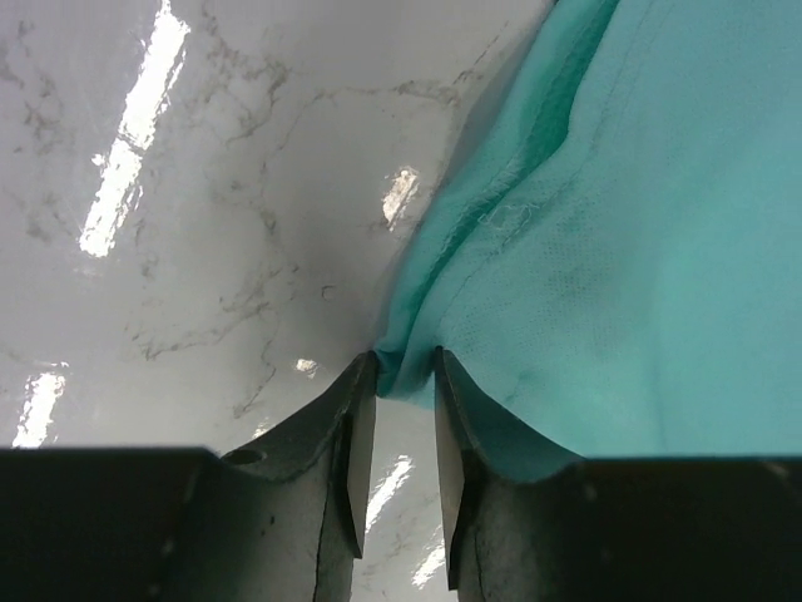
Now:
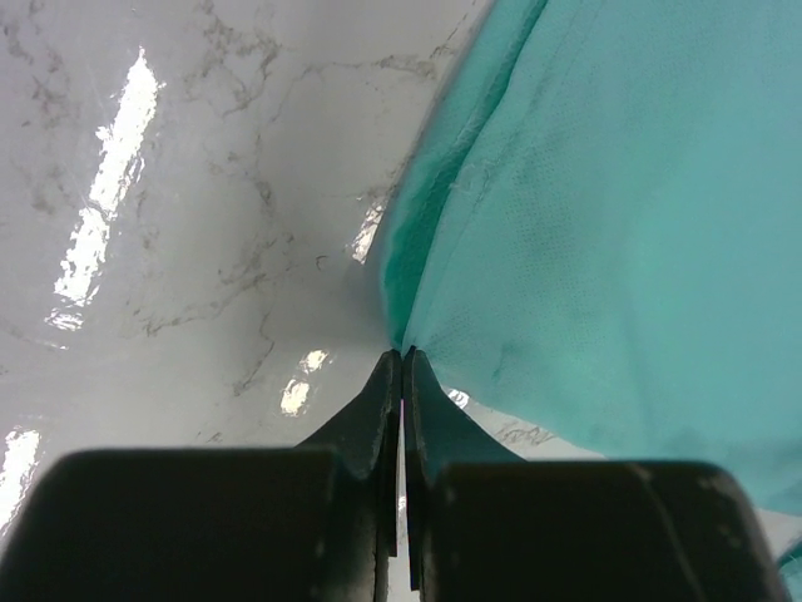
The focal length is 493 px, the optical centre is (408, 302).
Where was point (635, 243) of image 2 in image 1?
[663, 279]
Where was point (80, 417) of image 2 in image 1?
[80, 434]
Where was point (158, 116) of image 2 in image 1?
[157, 142]
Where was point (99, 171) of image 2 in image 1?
[96, 198]
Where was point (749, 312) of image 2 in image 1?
[779, 349]
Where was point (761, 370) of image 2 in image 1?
[784, 405]
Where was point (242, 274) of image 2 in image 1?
[244, 302]
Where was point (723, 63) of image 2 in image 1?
[783, 91]
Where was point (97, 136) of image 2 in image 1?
[93, 162]
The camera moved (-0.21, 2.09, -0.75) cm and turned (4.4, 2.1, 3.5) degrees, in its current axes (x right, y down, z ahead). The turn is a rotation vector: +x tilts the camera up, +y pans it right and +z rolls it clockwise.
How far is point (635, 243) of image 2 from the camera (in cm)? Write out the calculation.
In image 1: (663, 279)
Lens distortion: small
With the camera's turn undone = (663, 279) rotated by (-4.4, -2.1, -3.5) degrees = (639, 302)
Shift in y = 302 - 243 = 59 px
Pixels from centre = 302 - 302 = 0 px
Depth = (focal length * move down - pixels from centre * move ahead) / shift = (493 * 2.09 - 0 * (-0.75)) / 59 = (1030.37 - 0) / 59 = 1030.37 / 59 = 17.5 cm
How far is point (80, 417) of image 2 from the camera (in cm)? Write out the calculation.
In image 1: (80, 434)
Lens distortion: small
With the camera's turn undone = (80, 434) rotated by (-4.4, -2.1, -3.5) degrees = (55, 501)
Shift in y = 501 - 417 = 84 px
Pixels from centre = 501 - 302 = 199 px
Depth = (focal length * move down - pixels from centre * move ahead) / shift = (493 * 2.09 - 199 * (-0.75)) / 84 = (1030.37 - (-149.25)) / 84 = 1179.62 / 84 = 14.0 cm
